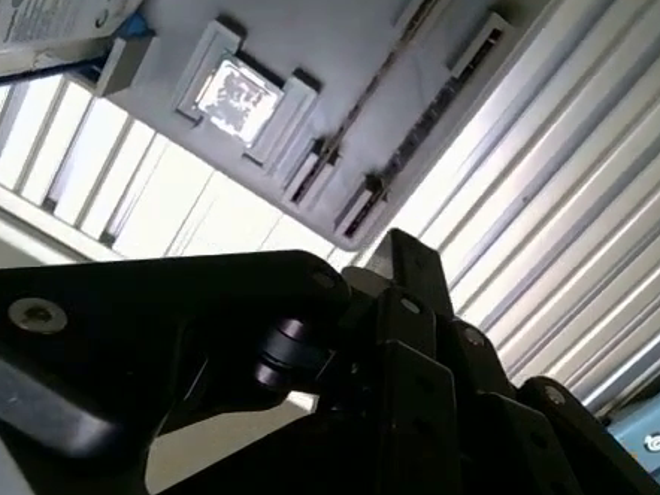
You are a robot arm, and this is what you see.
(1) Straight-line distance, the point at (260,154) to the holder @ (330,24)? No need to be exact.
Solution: 79 mm.
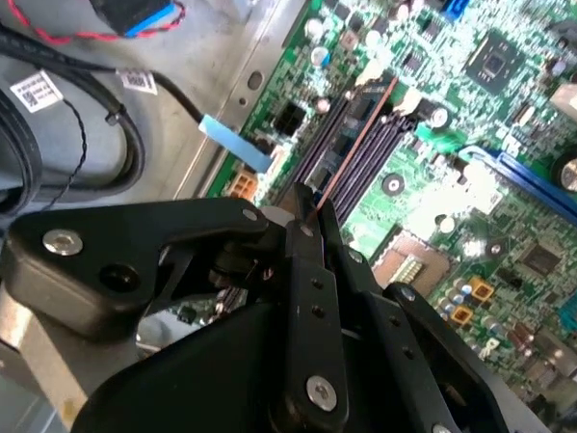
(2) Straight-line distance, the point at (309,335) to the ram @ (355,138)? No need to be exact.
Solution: 125 mm.
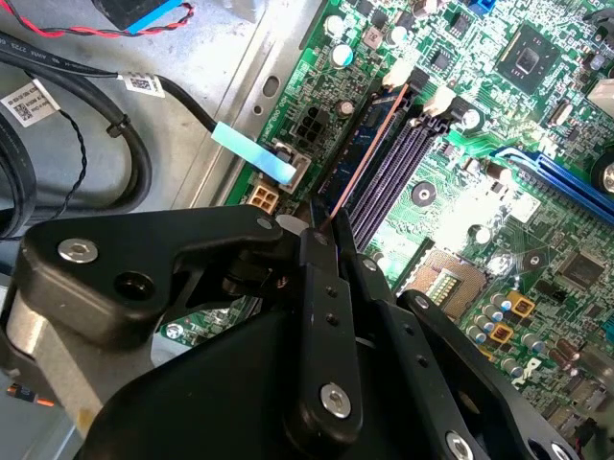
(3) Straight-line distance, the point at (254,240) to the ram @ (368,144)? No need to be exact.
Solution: 65 mm.
